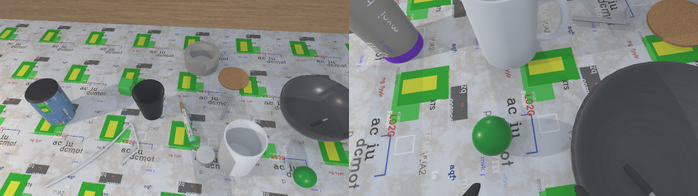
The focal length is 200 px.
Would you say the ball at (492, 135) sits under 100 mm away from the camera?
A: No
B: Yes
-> A
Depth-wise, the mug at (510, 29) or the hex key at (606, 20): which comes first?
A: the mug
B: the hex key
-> A
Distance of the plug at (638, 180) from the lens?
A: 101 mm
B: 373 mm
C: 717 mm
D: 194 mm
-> D
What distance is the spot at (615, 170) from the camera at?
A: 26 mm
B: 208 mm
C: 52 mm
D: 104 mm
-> B
